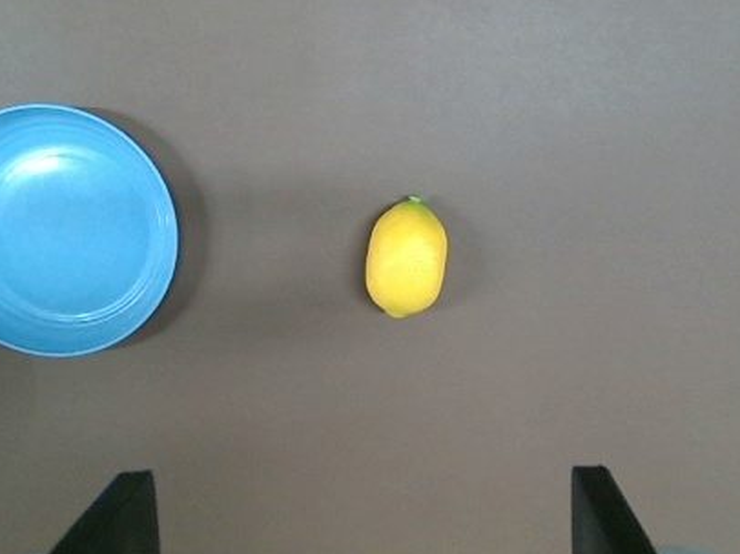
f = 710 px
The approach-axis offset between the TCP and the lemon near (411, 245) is 0.352 metres.
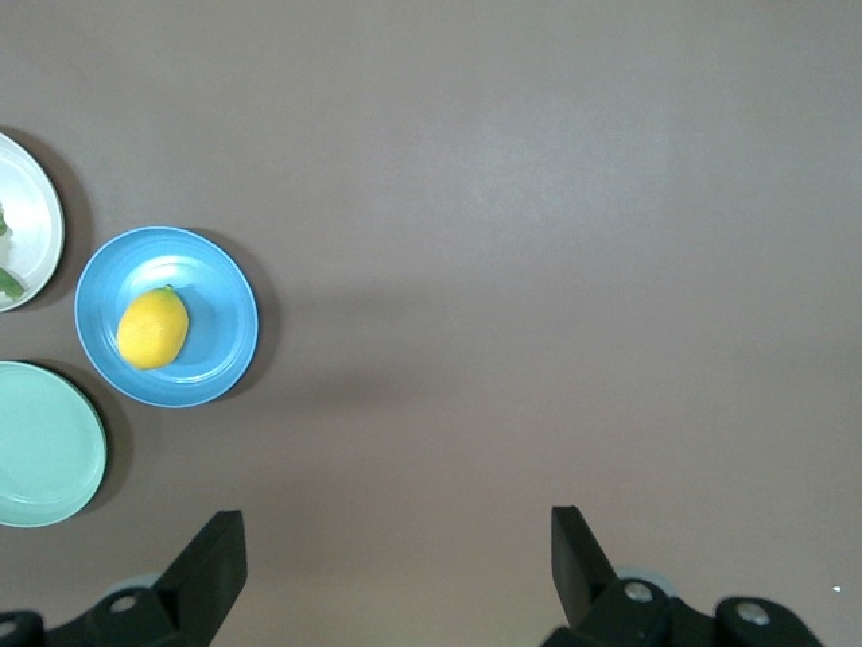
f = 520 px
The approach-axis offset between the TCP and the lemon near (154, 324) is 0.354 metres.
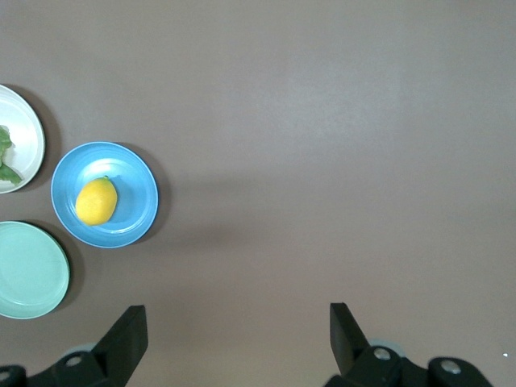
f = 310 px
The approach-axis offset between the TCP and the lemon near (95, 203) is 0.362 metres.
